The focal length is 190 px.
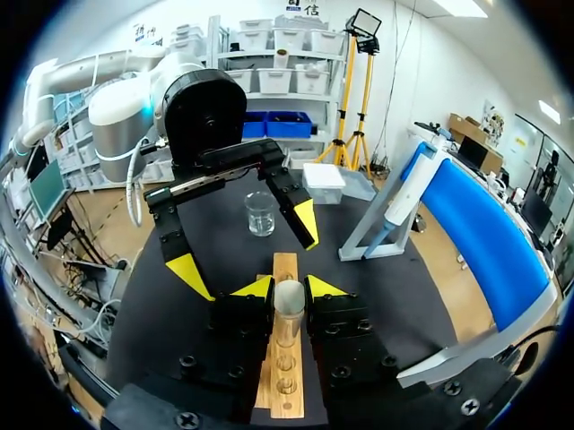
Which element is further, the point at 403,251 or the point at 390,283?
the point at 403,251

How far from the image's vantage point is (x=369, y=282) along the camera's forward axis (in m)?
0.336

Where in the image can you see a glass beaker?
(260, 213)

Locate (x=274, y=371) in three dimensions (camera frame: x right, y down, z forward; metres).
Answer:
(-0.018, 0.179, 0.151)

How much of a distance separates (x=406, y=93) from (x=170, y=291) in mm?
2899

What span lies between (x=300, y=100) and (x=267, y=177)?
2166 mm

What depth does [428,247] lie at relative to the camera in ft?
4.530

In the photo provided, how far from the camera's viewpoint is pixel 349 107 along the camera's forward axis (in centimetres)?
195.4

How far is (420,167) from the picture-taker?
186 mm

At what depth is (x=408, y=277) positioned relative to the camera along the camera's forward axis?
33.8 centimetres

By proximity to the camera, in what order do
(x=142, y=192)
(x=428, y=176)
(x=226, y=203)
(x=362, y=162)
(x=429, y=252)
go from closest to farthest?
(x=428, y=176), (x=226, y=203), (x=429, y=252), (x=142, y=192), (x=362, y=162)

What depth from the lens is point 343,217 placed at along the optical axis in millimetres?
490

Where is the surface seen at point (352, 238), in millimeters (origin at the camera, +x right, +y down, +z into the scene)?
(121, 57, 352)

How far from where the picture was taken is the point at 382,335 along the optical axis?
0.245 metres

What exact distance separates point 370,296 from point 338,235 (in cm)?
17.2

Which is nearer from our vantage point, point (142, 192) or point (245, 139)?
point (245, 139)

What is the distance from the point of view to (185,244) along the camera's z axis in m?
0.114

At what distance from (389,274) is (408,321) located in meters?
0.115
